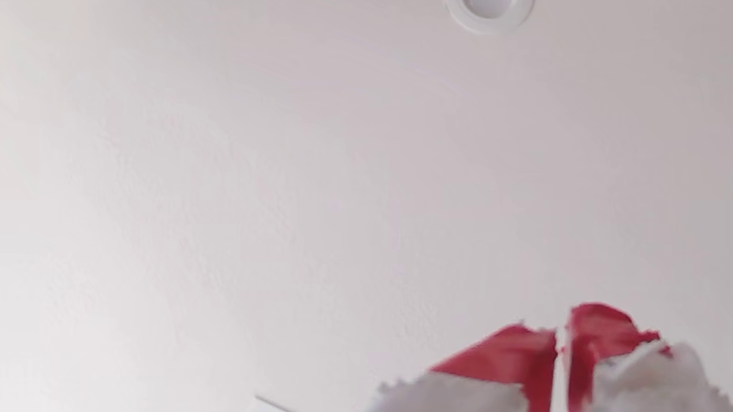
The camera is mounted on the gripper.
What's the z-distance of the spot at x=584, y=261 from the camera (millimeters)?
Its depth is about 438 mm.

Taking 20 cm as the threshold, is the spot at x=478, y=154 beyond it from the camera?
yes

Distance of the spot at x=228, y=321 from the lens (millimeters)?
Looks like 446 mm.

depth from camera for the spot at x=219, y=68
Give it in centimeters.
It's roughly 45.6 cm from the lens.

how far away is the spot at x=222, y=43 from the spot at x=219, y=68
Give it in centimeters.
Close to 1.2 cm.

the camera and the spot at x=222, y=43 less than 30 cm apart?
no

